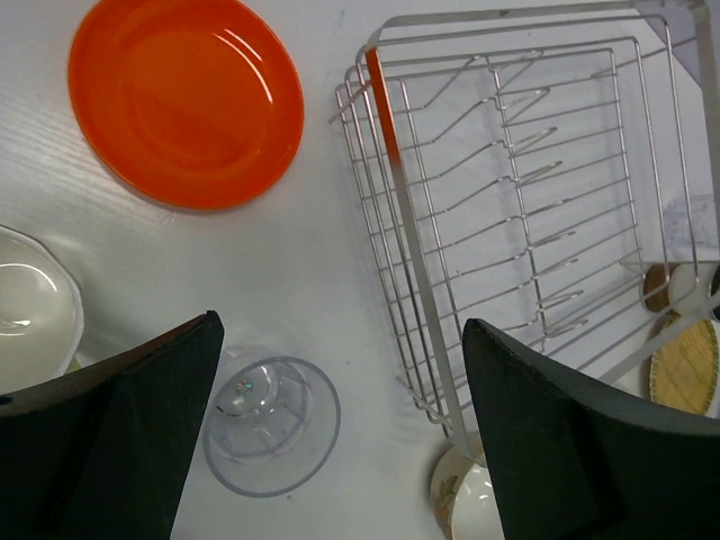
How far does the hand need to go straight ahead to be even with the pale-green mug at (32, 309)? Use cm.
7.1
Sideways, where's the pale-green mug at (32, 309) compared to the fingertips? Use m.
left 0.199
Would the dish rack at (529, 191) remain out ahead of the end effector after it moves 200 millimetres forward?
yes
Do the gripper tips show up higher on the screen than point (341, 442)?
yes
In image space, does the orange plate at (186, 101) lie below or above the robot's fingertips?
above
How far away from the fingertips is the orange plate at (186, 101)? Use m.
0.236
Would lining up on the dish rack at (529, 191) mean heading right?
yes
